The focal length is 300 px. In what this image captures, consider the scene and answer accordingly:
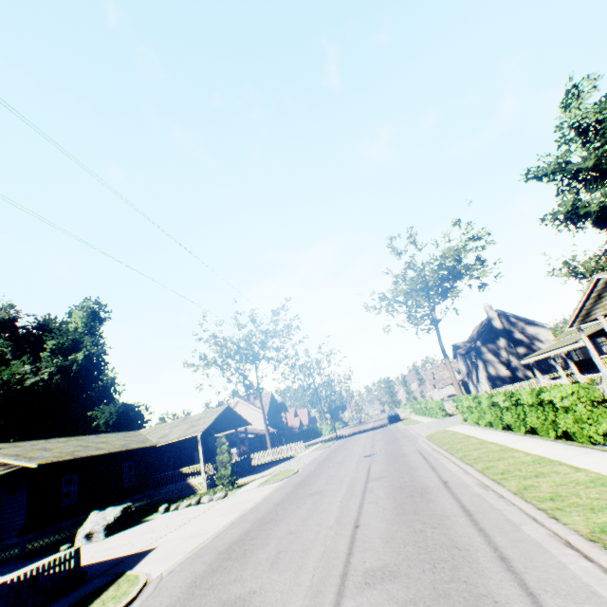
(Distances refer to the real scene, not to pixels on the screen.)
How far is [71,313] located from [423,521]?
54336mm

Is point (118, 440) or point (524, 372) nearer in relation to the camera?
point (118, 440)

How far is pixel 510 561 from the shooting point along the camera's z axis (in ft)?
15.6

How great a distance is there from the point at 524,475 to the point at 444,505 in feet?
7.63

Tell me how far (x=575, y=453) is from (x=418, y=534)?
18.8 feet

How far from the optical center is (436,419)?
3131cm

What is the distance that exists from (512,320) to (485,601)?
1904 inches

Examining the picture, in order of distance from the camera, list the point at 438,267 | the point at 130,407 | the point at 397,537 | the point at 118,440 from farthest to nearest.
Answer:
the point at 130,407, the point at 438,267, the point at 118,440, the point at 397,537

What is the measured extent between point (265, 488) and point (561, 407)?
49.0 feet

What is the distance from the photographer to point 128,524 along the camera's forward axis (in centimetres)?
1689

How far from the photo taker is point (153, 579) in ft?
26.3

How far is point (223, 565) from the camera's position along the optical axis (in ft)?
25.2

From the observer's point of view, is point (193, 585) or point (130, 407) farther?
point (130, 407)

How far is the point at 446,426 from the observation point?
23.7 meters

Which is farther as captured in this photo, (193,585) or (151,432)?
(151,432)

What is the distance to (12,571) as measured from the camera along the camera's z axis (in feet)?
45.7

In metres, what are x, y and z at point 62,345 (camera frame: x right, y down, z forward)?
(-32.73, 5.72, 41.16)

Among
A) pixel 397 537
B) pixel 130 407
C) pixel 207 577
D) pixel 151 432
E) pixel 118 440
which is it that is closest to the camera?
pixel 397 537

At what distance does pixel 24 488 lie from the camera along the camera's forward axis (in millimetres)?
17250

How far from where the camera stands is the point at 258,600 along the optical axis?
5.57m

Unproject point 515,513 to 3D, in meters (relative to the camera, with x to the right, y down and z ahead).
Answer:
(4.40, 4.36, 6.30)

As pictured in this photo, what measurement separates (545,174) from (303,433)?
6649 cm

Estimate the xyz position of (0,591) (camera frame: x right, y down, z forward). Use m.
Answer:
(-7.35, 6.98, 7.36)
